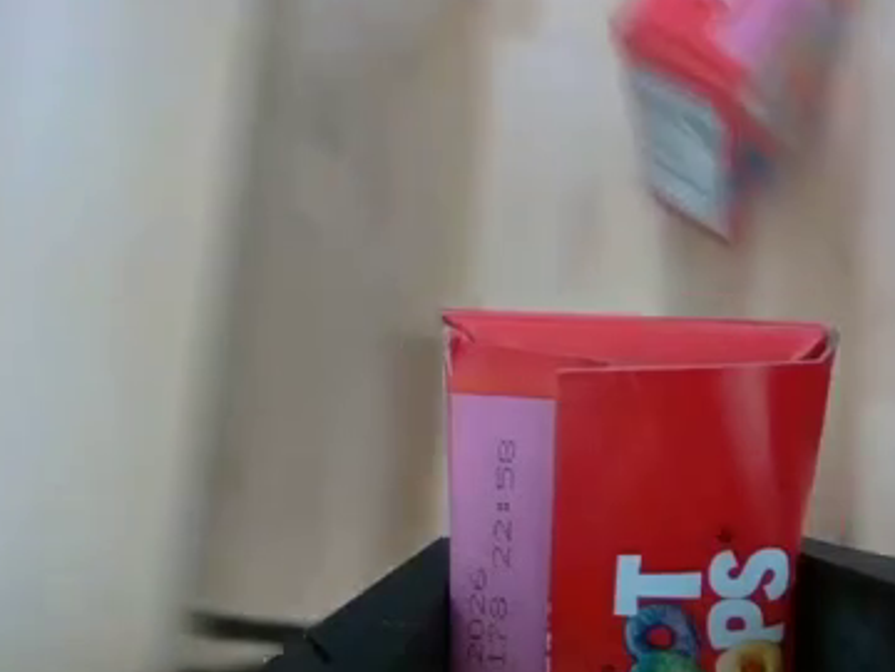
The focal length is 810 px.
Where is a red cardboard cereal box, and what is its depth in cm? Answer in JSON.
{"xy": [635, 424], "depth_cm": 8.1}
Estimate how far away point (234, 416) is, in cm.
39.4
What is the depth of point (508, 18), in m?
0.394
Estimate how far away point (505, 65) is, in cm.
39.0
